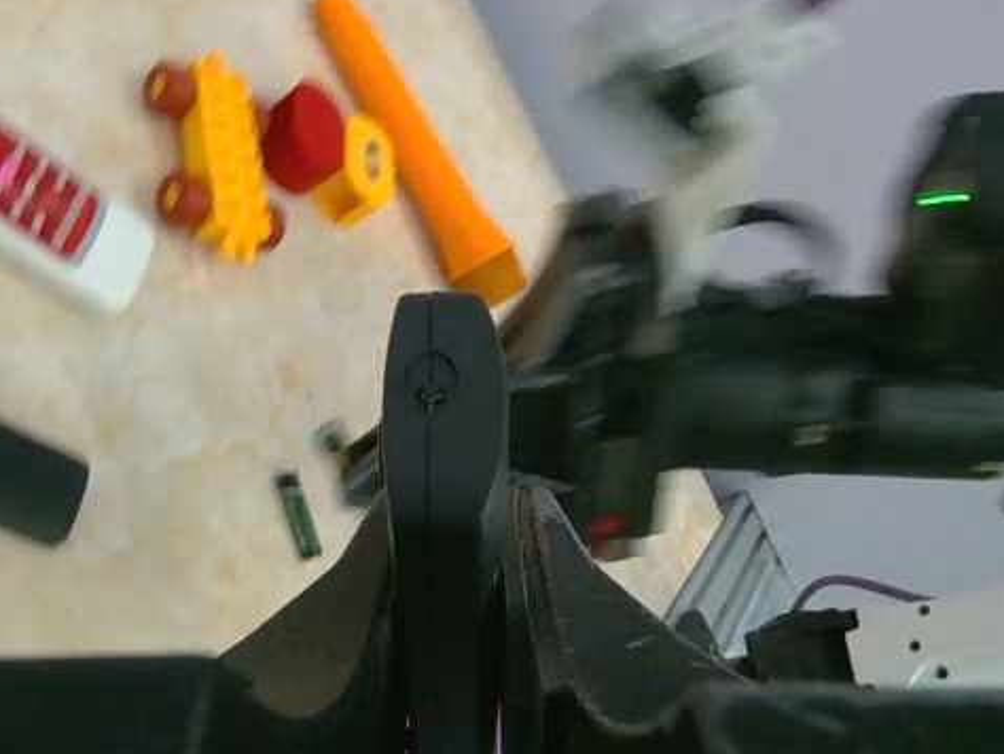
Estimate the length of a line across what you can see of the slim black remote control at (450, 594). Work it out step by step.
True size ≈ 1.2 cm
Opposite edges: (395, 594), (498, 594)
Size in the image = 498 − 395 = 103 px
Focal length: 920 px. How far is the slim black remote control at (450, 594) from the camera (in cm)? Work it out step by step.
Distance = focal length × true size ÷ size in the image = 920 × 1.2 ÷ 103 = 10.7 cm
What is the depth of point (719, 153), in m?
0.230
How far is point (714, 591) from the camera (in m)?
0.768
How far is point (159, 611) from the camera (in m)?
0.370
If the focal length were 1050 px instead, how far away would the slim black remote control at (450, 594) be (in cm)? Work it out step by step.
Distance = focal length × true size ÷ size in the image = 1050 × 1.2 ÷ 103 = 12.2 cm
